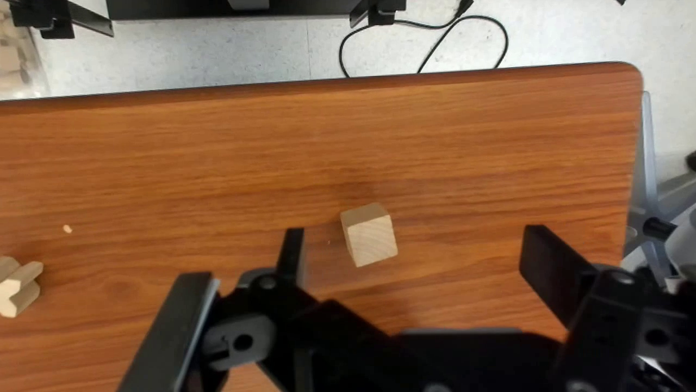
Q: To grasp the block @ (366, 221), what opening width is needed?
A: My estimate is 2.6 centimeters.
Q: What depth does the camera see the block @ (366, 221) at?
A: Depth: 21.3 centimeters.
